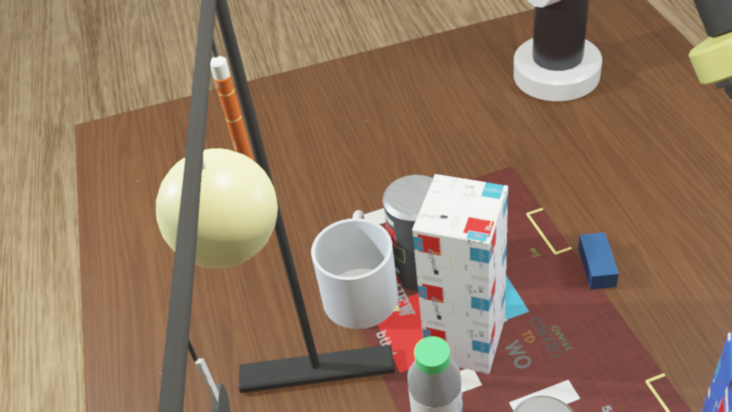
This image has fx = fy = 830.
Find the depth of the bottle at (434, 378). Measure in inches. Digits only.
28.0

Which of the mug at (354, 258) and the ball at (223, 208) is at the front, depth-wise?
ball

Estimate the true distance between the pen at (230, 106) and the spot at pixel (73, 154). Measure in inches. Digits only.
71.6

